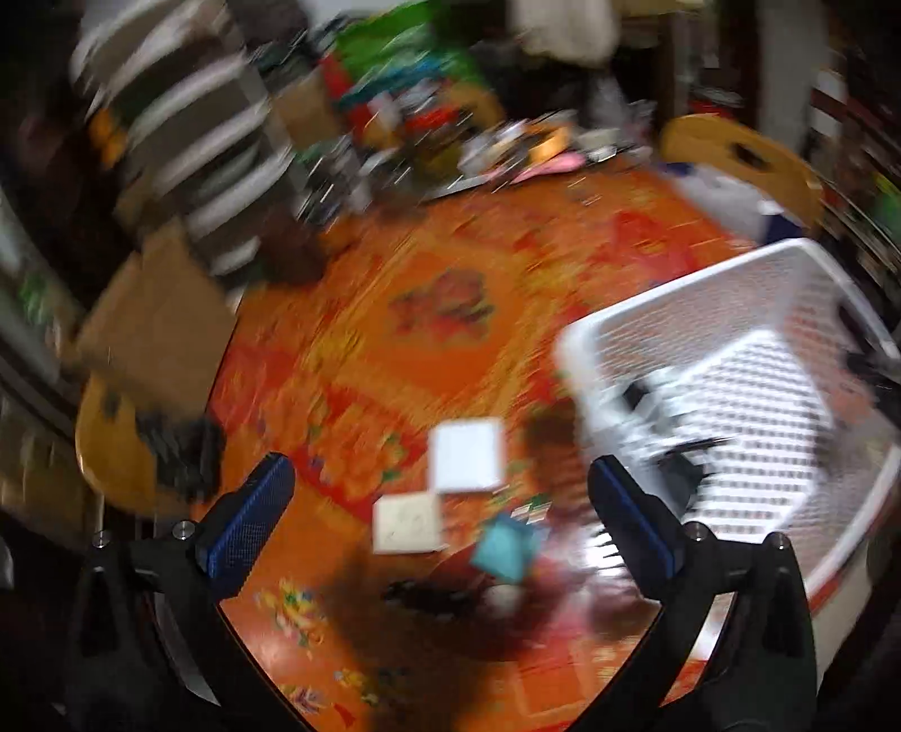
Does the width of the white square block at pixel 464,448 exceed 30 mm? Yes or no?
yes
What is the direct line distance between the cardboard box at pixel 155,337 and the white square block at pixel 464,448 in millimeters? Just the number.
399
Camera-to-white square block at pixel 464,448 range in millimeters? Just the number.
264
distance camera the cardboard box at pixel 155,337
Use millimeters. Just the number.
327
